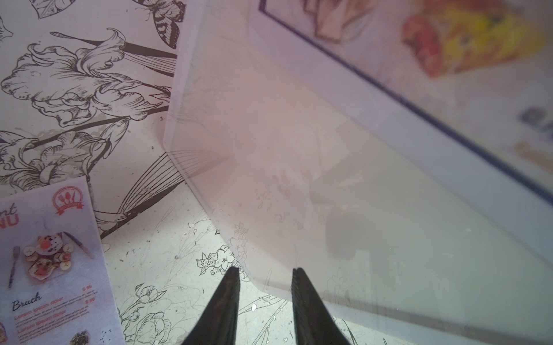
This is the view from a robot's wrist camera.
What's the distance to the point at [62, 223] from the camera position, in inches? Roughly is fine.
Approx. 6 in
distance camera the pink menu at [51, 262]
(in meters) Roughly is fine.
Approx. 0.16 m
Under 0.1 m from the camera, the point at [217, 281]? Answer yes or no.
No
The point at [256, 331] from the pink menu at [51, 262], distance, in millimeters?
Approx. 188 mm
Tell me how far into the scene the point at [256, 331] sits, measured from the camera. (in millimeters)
Approx. 193 mm
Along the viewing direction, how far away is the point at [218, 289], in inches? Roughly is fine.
Approx. 3 in
